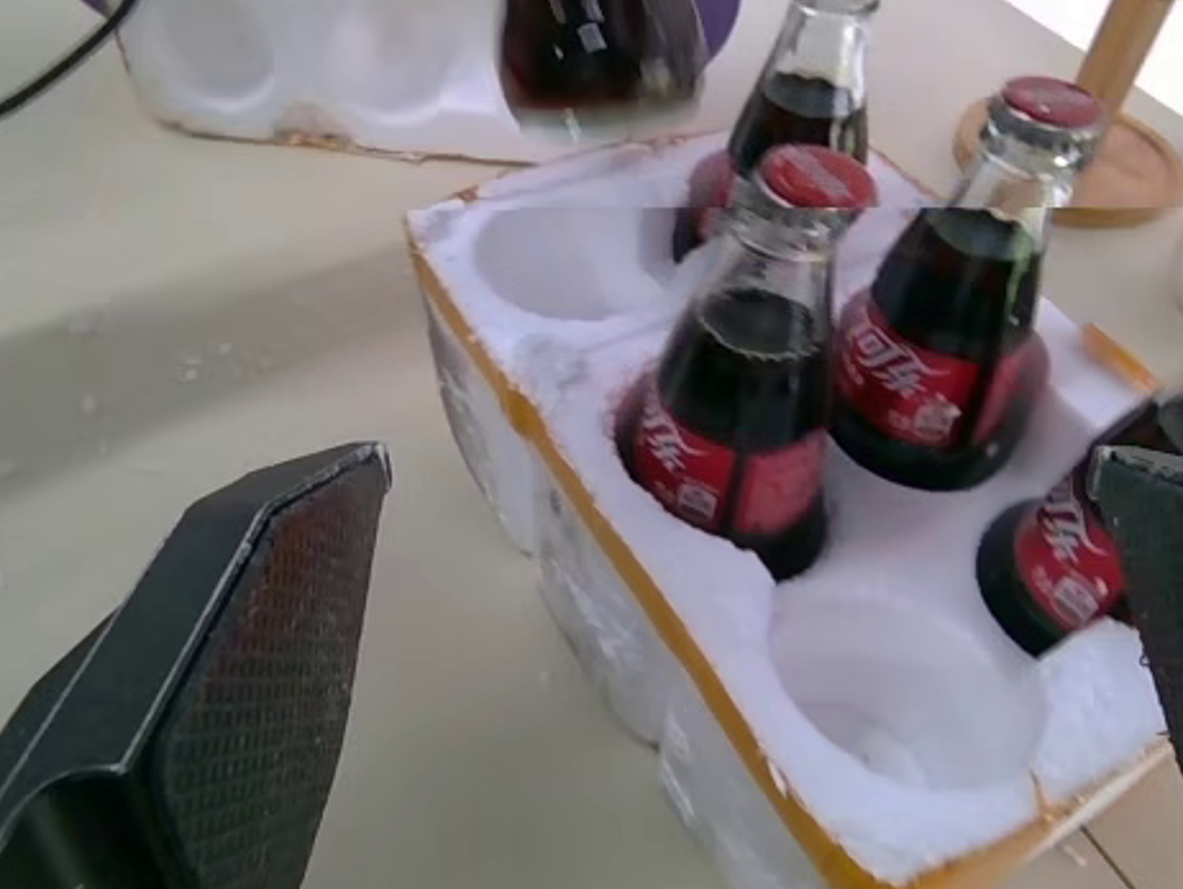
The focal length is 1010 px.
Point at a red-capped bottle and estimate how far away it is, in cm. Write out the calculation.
Position in the image: (941, 354)
Endpoints: (915, 484), (997, 96)
Apparent size = sqrt((997 - 915)**2 + (484 - 96)**2) = 397 px
Actual size ~ 11.0 cm
Distance from the camera = focal length * actual size / apparent size = 1010 * 11.0 / 397 = 28.0 cm
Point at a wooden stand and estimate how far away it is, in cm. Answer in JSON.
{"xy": [1133, 180], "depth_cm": 54.0}
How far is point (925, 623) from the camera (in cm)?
27.4
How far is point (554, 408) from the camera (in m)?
0.281
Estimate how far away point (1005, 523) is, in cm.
28.2
